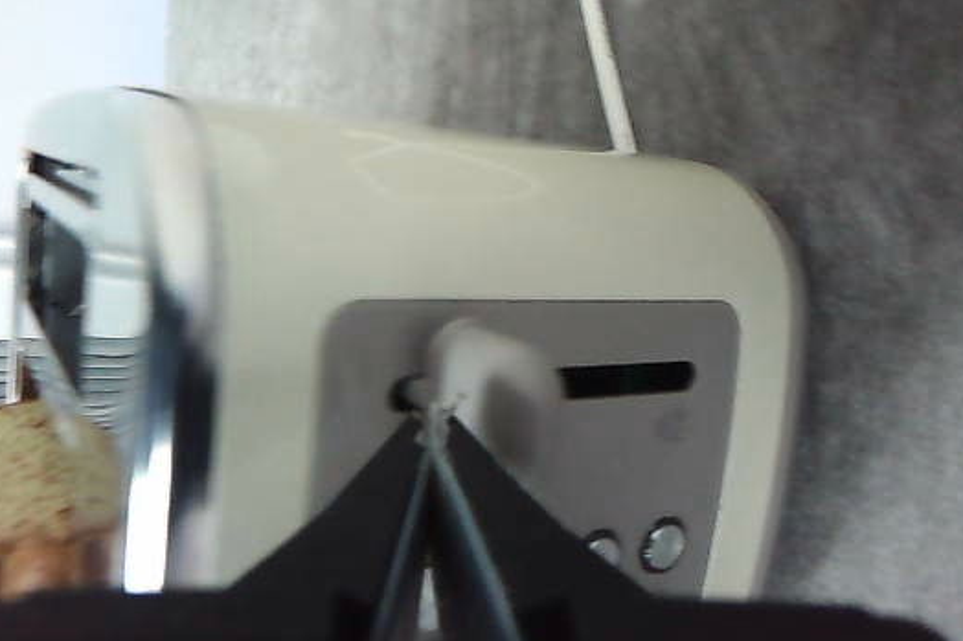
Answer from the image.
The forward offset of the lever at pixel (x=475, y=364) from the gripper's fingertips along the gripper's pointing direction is 2.2 centimetres.
